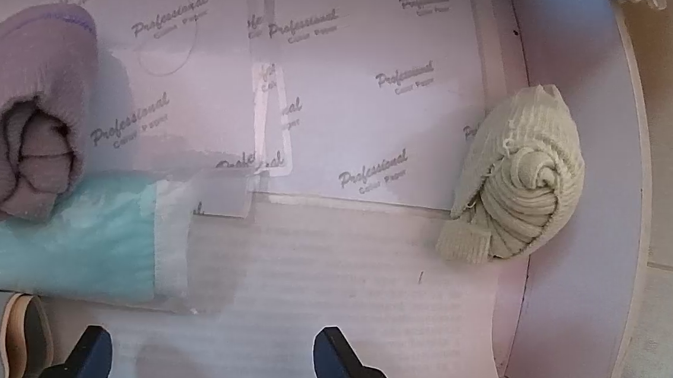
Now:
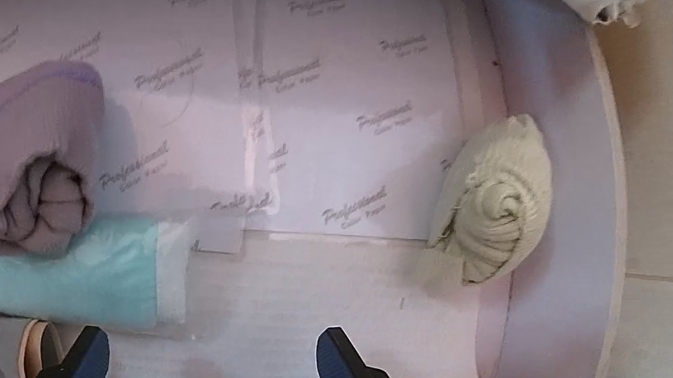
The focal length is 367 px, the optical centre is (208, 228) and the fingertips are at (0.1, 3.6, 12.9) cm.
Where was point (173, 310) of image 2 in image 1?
[173, 281]
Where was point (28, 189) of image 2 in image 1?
[7, 141]
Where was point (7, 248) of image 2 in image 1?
out of view
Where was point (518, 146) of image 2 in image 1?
[552, 115]
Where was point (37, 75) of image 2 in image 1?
[21, 19]
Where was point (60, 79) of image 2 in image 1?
[46, 22]
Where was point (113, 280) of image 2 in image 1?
[105, 247]
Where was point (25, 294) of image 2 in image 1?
[7, 264]
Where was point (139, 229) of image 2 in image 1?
[134, 188]
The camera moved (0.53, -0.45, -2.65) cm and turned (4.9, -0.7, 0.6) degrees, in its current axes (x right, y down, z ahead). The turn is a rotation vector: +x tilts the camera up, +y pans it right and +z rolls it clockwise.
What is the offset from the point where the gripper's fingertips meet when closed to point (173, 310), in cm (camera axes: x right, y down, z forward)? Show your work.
In image 1: (173, 281)
Lens distortion: small
With the camera's turn undone = (173, 281) rotated by (-4.9, 0.7, -0.6) degrees = (178, 314)
Shift in x = 178 − 173 = 5 px, too small to triangulate
Depth by eye ≈ 22.0 cm
Right of the camera = (x − centre x) × depth / focal length = (173 − 208) × 22.0 / 367 = -2.1 cm
Down from the camera = (y − centre y) × depth / focal length = (310 − 228) × 22.0 / 367 = 4.9 cm
From the fingertips = (right, down, depth) − fingertips = (-2.1, 4.9, 22.0) − (0.1, 3.6, 12.9) = (-2.2, 1.3, 9.1) cm
Between the fingers? no
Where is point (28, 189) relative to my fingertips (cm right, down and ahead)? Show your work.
In image 1: (7, 141)
Lens distortion: too large to triangulate
Depth by eye ≈ 16.9 cm
Right of the camera ≈ -9.1 cm
Down from the camera ≈ -2.0 cm
From the fingertips = (right, down, depth) − fingertips = (-9.1, -2.0, 16.9) − (0.1, 3.6, 12.9) = (-9.2, -5.6, 4.0) cm
Between the fingers? no
